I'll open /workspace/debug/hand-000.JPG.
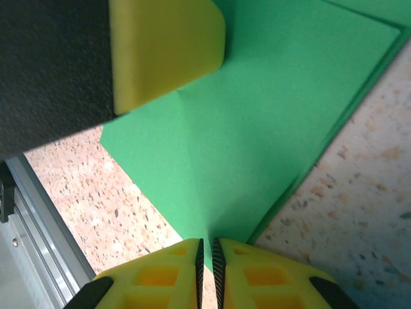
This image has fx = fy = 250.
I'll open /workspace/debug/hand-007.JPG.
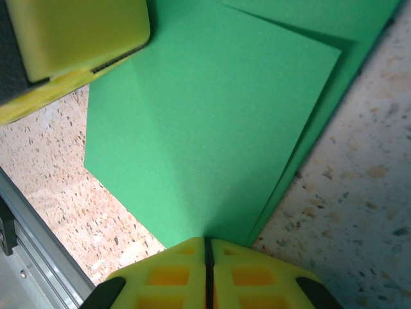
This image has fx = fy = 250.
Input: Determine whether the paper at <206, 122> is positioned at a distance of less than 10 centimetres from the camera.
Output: yes
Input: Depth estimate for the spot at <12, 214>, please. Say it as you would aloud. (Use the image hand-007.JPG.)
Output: twenty-six centimetres
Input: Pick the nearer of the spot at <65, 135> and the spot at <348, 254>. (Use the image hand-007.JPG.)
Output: the spot at <348, 254>
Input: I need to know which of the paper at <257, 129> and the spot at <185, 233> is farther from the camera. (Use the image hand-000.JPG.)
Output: the spot at <185, 233>
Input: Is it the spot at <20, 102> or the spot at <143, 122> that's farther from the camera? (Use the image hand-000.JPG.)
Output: the spot at <143, 122>
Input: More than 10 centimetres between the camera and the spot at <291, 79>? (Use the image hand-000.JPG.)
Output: no
